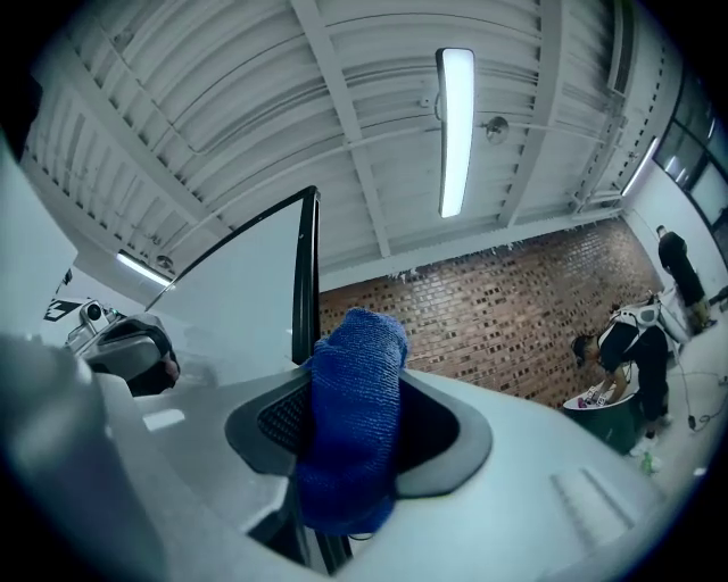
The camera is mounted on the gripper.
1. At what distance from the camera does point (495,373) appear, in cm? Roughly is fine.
Point (495,373) sits about 113 centimetres away.
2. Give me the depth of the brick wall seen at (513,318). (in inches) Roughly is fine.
Somewhere near 49 inches.
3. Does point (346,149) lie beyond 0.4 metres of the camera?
Yes
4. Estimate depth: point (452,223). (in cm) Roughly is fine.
About 171 centimetres from the camera.
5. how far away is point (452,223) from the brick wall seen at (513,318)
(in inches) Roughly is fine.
About 46 inches apart.
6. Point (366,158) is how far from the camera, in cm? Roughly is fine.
I'd say 101 centimetres.
